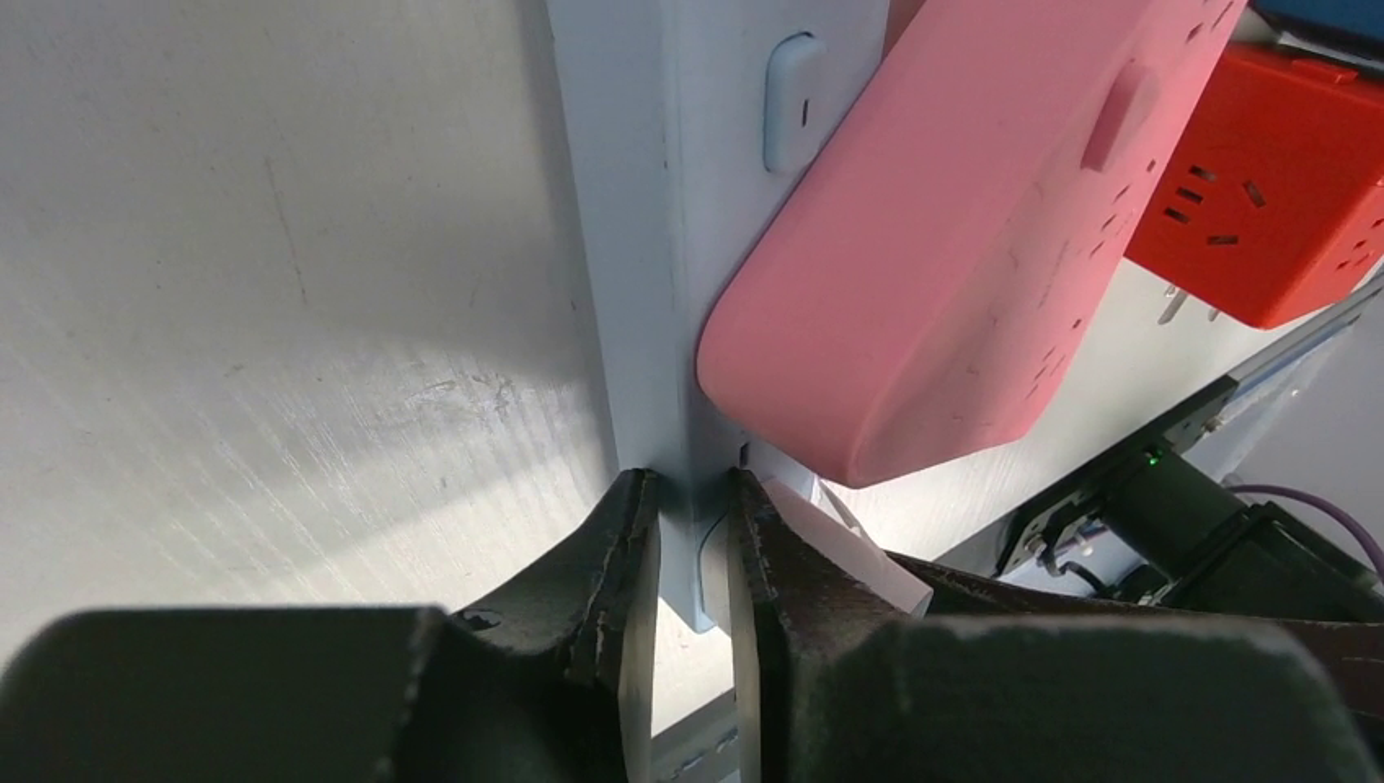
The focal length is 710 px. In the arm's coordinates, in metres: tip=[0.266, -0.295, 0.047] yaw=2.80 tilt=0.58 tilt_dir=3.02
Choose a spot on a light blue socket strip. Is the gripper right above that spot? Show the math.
Light blue socket strip: pixel (669, 245)
Going straight down, the gripper lands at: (695, 484)
Offset right in the picture ~ -0.008 m
Offset up in the picture ~ 0.064 m
Picture right, in the arm's axes = (cos(yaw), sin(yaw)) = (cos(2.80), sin(2.80)) = (-0.942, 0.335)
Picture up, in the arm's axes = (-sin(yaw), cos(yaw)) = (-0.335, -0.942)
Move = offset right * picture right + offset up * picture up = -0.008 * (-0.942, 0.335) + 0.064 * (-0.335, -0.942) = (-0.014, -0.063) m
Goal = tip + move = (0.266, -0.295) + (-0.014, -0.063) = (0.252, -0.358) m
Length of the move = sqrt((-0.014)**2 + (-0.063)**2) = 0.065 m
Lined up (within 0.02 m)? 0.065 >= 0.02, so no
